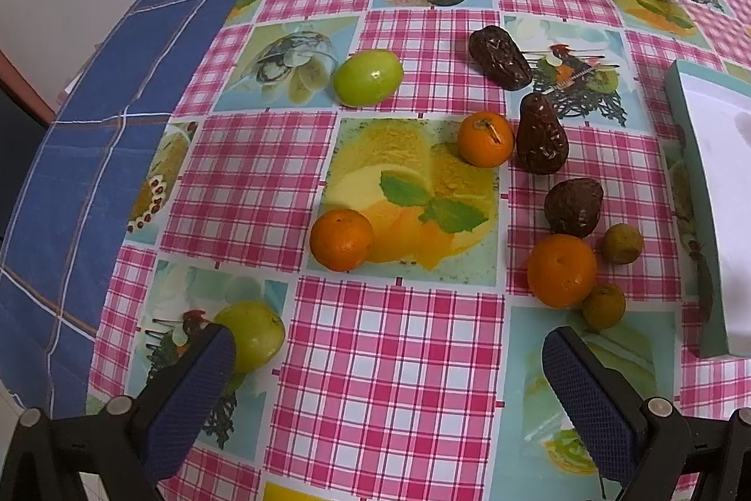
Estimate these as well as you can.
Quick check: width of the green fruit at <367, 77>? Round it. Tell me briefly.
Around 5 centimeters across.
Give the depth of the orange at <561, 265> relative to the camera. Round it. Tell me briefly.
I'd estimate 17 centimeters.
